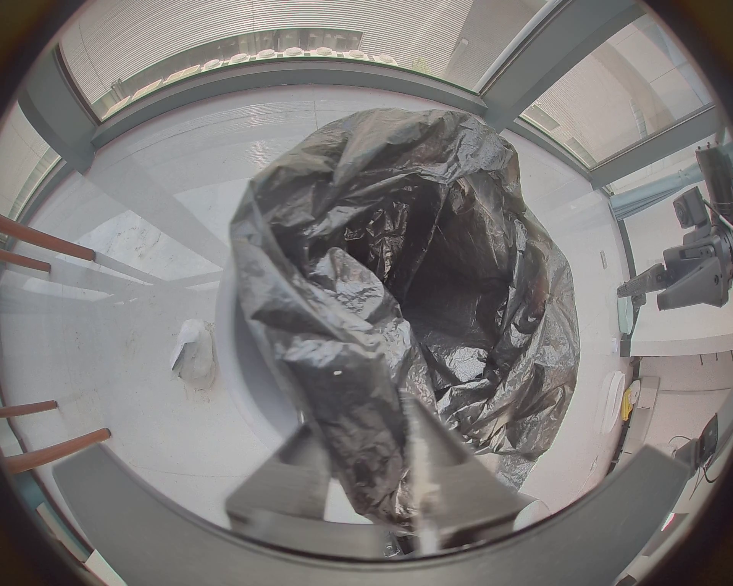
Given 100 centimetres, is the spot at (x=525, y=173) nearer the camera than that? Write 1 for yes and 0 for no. 1
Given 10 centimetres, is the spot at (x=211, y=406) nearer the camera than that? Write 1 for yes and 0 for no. 0
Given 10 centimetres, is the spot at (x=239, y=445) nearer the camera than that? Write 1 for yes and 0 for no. 0
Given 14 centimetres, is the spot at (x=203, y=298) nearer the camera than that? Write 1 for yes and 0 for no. 0
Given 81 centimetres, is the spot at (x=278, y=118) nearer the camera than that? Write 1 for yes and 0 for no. 1
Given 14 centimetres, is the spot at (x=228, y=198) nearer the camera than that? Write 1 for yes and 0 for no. 0
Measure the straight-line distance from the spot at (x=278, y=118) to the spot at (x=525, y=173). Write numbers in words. Eighty-eight centimetres.
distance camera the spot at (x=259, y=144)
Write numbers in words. Thirty-four centimetres.
